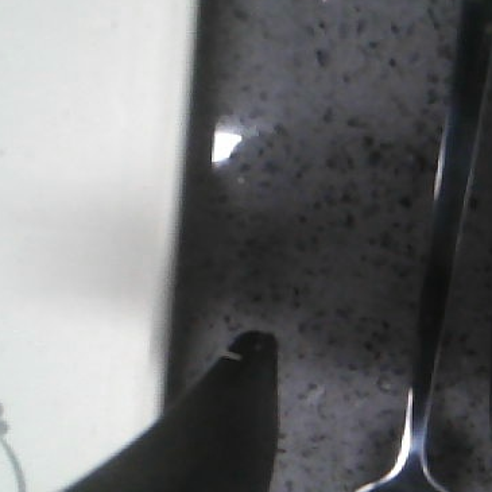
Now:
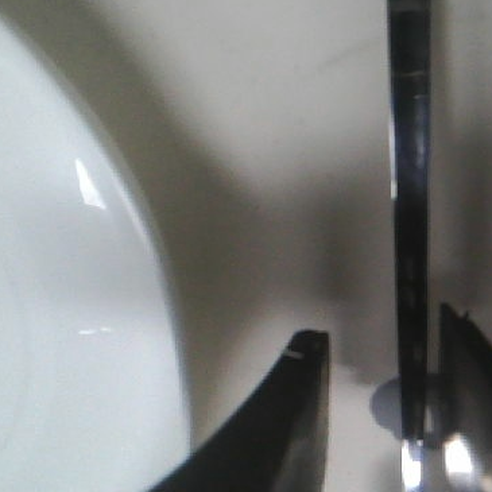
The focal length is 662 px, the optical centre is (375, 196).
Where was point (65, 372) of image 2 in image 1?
out of view
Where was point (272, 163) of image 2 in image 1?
out of view
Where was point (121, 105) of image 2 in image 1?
out of view
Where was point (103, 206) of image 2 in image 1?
out of view
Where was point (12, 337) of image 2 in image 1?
out of view
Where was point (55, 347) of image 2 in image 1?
out of view
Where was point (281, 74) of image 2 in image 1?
out of view
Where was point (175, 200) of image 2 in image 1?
out of view
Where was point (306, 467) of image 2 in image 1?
on the gripper
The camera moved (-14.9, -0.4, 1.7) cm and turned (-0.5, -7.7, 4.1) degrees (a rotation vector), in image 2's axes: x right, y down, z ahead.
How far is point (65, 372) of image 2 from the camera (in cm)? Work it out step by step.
In image 1: out of view, so can't triangulate
Depth ≈ 13.9 cm
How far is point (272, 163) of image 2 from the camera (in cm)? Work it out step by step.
In image 1: out of view, so can't triangulate
Depth ≈ 12.6 cm
